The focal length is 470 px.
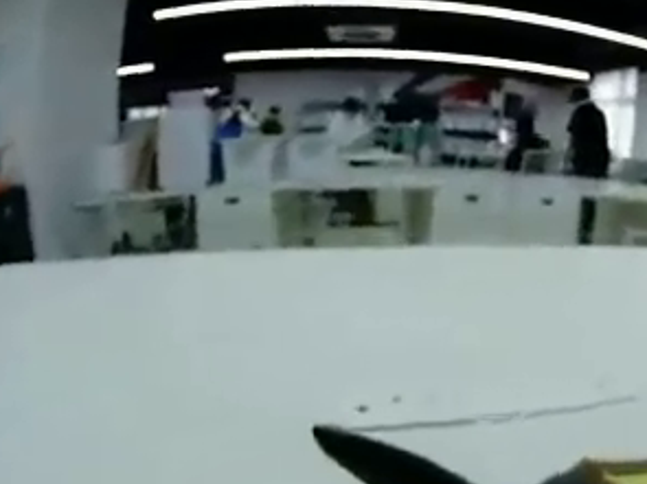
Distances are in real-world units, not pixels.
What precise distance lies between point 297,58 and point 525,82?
3.10m

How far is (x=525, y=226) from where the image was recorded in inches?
86.82

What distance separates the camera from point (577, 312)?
21.95 inches

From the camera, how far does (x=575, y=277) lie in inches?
27.88

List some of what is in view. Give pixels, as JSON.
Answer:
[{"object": "dark sleeve", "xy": [378, 461]}]

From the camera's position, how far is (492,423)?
1.117 feet

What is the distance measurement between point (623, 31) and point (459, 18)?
213.6 cm

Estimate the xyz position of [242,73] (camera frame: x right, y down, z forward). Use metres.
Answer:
(-1.273, -2.362, 6.298)

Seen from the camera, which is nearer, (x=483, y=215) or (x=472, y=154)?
(x=483, y=215)

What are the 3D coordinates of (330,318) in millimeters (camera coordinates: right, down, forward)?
(7, 95, 584)

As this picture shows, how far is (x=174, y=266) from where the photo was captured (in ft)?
2.85

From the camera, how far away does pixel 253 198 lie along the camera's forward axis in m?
2.23

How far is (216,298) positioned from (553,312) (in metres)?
0.48

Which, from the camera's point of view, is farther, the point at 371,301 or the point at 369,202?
the point at 369,202

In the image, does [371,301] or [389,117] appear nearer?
[371,301]

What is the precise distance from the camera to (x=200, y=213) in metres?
2.23

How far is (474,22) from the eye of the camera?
5.48 meters

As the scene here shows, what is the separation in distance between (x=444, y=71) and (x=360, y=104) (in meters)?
1.23
